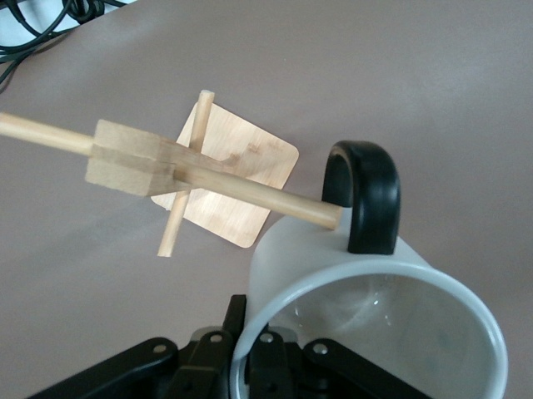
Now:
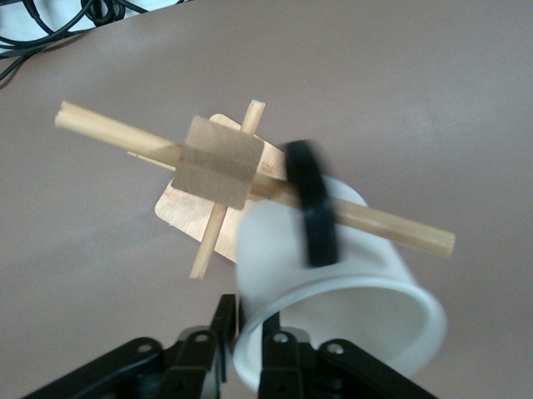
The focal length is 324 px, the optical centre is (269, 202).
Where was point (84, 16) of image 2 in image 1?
[66, 15]
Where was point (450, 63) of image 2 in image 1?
[435, 26]
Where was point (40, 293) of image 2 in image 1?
[57, 278]
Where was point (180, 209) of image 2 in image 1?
[173, 194]
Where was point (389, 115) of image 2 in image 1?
[373, 86]
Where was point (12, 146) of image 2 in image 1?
[17, 146]
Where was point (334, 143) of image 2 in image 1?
[318, 119]
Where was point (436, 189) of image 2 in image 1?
[425, 158]
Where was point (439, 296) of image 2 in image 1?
[432, 263]
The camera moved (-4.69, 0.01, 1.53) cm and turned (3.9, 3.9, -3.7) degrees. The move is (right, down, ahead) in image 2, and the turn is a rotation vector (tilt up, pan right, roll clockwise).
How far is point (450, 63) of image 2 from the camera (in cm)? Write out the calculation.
In image 1: (435, 26)
Lens distortion: small
Without the rotation = (435, 26) rotated by (-3.9, -3.9, 3.7) degrees = (413, 68)
Shift in x = 413 − 450 = -37 px
Pixels from centre = 413 − 269 = 144 px
Depth = (focal length × move right − pixels from centre × move ahead) / shift = (324 × (-4.69) − 144 × 1.53) / (-37) = (-1519.56 − 220.32) / (-37) = -1739.88 / (-37) = 47.0 cm
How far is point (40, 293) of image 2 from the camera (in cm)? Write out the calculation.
In image 1: (57, 278)
Lens distortion: small
Without the rotation = (57, 278) rotated by (-3.9, -3.9, 3.7) degrees = (14, 290)
Shift in x = 14 − 40 = -26 px
Pixels from centre = 14 − 269 = -255 px
Depth = (focal length × move right − pixels from centre × move ahead) / shift = (324 × (-4.69) − (-255) × 1.53) / (-26) = (-1519.56 − (-390.15)) / (-26) = -1129.41 / (-26) = 43.4 cm
